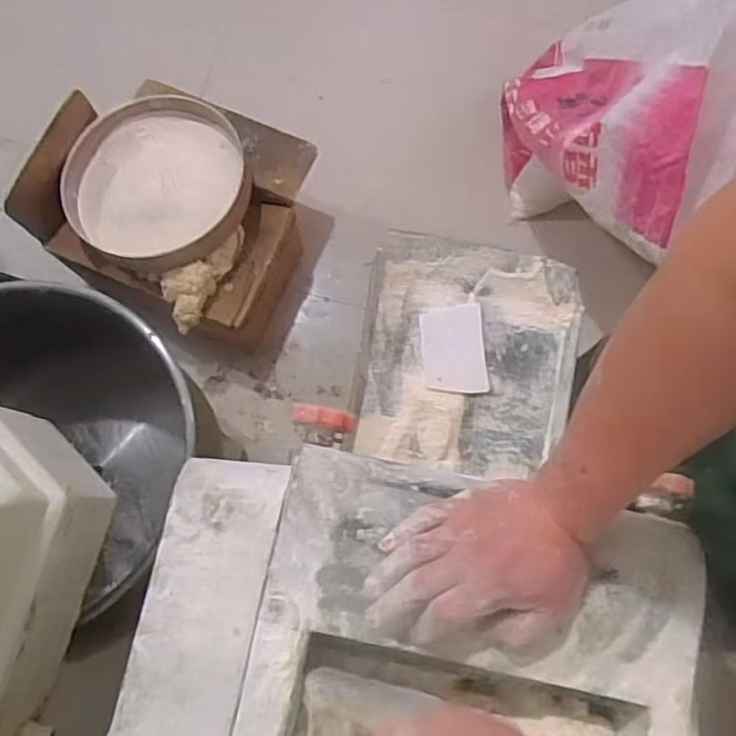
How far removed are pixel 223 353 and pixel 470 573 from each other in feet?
3.095

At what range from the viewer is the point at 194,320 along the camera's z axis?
112.6 cm

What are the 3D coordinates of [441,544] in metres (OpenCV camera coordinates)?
(0.053, 0.127, 0.464)

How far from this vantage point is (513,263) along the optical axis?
92.6cm

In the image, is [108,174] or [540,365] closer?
[540,365]

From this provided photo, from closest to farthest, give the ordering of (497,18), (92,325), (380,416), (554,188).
(380,416) < (92,325) < (554,188) < (497,18)

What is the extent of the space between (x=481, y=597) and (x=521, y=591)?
0.091 ft

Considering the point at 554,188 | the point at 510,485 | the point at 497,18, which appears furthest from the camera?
the point at 497,18

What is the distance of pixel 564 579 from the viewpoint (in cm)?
44.7

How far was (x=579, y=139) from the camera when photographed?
3.397ft

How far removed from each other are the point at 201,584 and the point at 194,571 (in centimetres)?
1.2

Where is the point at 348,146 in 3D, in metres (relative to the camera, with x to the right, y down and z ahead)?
(-0.046, -0.516, 1.498)

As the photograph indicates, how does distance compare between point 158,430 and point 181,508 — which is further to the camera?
point 158,430

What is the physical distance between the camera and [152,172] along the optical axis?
115.1 cm

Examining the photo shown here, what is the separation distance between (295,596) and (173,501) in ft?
0.417

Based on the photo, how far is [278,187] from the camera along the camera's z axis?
3.889 ft

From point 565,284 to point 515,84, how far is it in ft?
1.845

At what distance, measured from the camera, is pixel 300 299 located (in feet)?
4.445

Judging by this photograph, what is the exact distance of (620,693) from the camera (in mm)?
477

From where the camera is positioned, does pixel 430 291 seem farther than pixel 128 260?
No

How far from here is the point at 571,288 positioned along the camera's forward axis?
0.897 m

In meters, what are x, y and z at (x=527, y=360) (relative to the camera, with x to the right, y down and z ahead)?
(0.228, -0.010, 0.919)

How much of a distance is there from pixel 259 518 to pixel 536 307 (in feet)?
1.863
